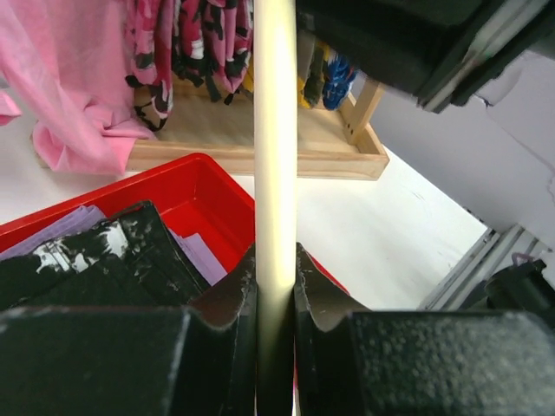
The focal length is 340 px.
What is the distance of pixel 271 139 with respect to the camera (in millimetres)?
97

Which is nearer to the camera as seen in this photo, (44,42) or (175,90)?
(44,42)

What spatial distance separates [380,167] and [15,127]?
23.72 inches

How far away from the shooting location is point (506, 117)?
2.024 feet

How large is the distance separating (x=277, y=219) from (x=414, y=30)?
6.9 cm

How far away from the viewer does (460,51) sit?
9.7 cm

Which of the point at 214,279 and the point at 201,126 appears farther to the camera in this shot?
the point at 201,126

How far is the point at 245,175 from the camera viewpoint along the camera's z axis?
0.571 m

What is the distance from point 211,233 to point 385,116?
1.750 ft

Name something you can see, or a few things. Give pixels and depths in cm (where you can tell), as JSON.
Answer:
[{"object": "hanger", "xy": [275, 130]}, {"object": "pink shirt", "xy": [78, 139], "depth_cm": 38.8}, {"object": "trousers", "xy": [121, 251], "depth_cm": 33.8}]

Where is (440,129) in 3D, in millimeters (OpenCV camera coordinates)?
(341, -160, 710)

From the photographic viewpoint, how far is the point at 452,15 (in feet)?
0.288

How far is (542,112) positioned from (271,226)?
68.0 centimetres

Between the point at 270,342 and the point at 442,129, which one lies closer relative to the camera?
the point at 270,342

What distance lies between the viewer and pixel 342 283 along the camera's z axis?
0.478 m

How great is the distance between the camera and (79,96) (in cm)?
46.8

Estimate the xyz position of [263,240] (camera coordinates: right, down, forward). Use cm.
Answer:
(-0.5, 1.0, 9.8)

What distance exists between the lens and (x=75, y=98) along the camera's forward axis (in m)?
0.457
